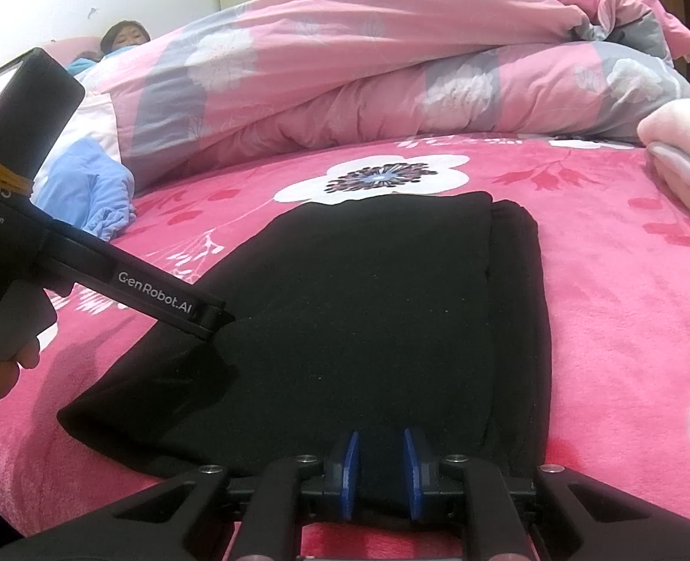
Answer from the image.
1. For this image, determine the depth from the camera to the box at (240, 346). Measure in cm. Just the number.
Not in this picture.
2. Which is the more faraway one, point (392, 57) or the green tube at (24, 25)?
Not in this picture.
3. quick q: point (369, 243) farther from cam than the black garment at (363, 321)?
Yes.
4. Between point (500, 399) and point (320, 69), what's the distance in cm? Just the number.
66.1
